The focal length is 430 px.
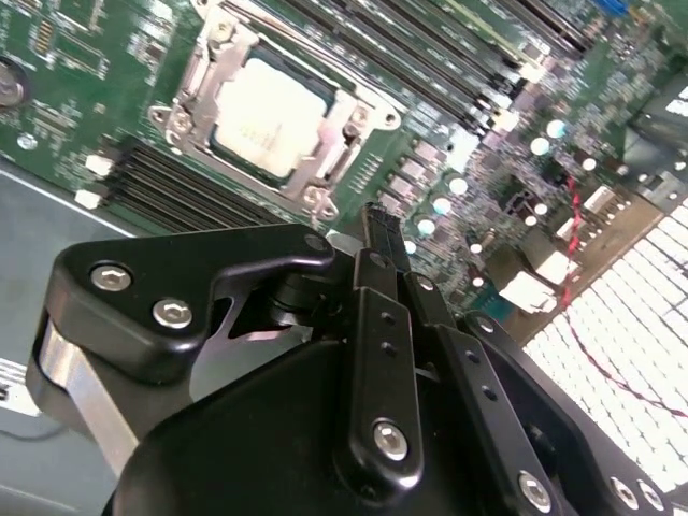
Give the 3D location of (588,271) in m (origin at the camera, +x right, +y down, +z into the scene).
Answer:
(0.117, 0.008, 0.202)

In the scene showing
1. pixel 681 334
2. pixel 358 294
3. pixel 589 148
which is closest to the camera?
pixel 358 294

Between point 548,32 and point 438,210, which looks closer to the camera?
point 548,32

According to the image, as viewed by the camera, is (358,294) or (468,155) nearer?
(358,294)

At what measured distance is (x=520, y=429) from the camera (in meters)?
0.079

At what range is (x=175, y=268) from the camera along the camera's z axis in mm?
84

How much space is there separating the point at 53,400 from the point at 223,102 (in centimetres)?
14.6

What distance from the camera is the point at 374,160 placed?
0.209 meters

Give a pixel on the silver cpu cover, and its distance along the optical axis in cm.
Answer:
(335,145), 19.9 cm

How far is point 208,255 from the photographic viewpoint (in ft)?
0.301

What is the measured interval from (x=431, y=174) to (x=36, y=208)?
19.8cm

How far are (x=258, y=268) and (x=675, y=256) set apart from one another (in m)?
0.167

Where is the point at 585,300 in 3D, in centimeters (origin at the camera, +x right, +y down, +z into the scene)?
(11.3, 2.1, 19.7)

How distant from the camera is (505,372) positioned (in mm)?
107

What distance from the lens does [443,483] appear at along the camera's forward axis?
2.73 inches

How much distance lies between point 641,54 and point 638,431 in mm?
155

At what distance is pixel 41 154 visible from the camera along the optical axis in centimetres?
21.2

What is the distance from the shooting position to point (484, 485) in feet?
0.223
